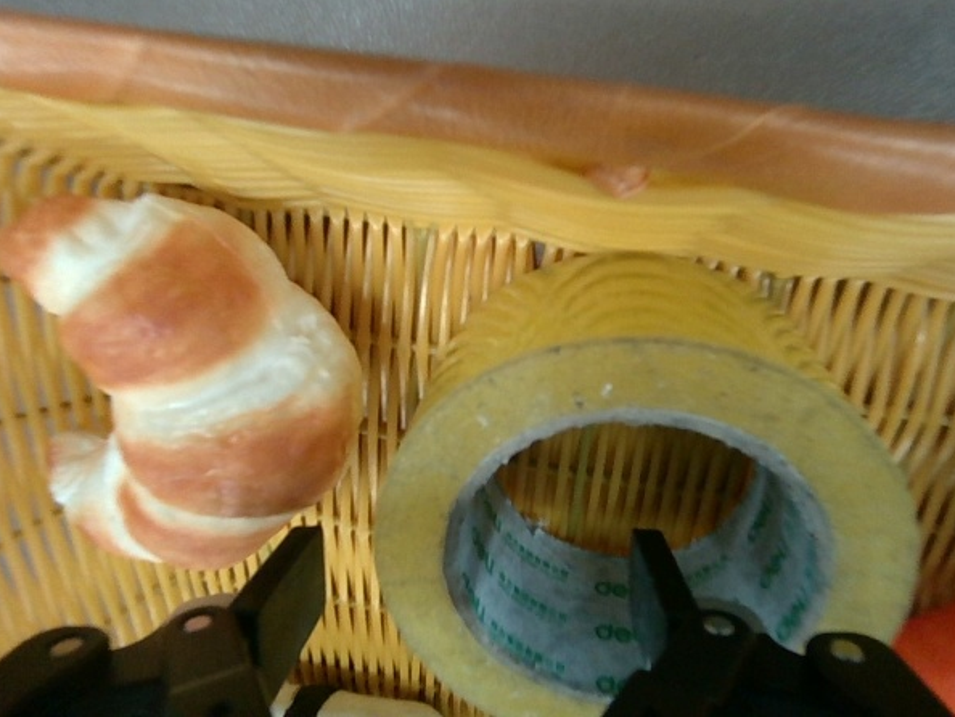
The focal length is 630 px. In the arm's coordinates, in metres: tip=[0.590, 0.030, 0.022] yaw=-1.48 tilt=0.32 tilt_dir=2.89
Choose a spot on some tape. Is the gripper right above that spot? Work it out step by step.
Tape: pixel (639, 372)
Spot straight below the gripper: (475, 573)
Error right in the picture ≈ 0.036 m
Error up in the picture ≈ 0.074 m
Picture right, in the arm's axes = (cos(yaw), sin(yaw)) = (cos(-1.48), sin(-1.48)) = (0.091, -0.996)
Picture up, in the arm's axes = (-sin(yaw), cos(yaw)) = (0.996, 0.091)
Move = error right × picture right + error up × picture up = 0.036 × (0.091, -0.996) + 0.074 × (0.996, 0.091) = (0.077, -0.029) m
Goal = tip + move = (0.590, 0.030) + (0.077, -0.029) = (0.667, 0.001) m
Distance to move = √(0.077² + (-0.029)²) = 0.082 m
Lined up (within 0.02 m)? 0.082 ≥ 0.02, so no
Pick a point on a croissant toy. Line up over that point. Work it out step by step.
Croissant toy: pixel (188, 380)
Spot straight below the gripper: (475, 573)
Error right in the picture ≈ -0.048 m
Error up in the picture ≈ 0.069 m
Picture right, in the arm's axes = (cos(yaw), sin(yaw)) = (cos(-1.48), sin(-1.48)) = (0.091, -0.996)
Picture up, in the arm's axes = (-sin(yaw), cos(yaw)) = (0.996, 0.091)
Move = error right × picture right + error up × picture up = -0.048 × (0.091, -0.996) + 0.069 × (0.996, 0.091) = (0.064, 0.054) m
Goal = tip + move = (0.590, 0.030) + (0.064, 0.054) = (0.654, 0.084) m
Distance to move = √(0.064² + 0.054²) = 0.084 m
Lined up already (within 0.02 m)? 0.084 ≥ 0.02, so no
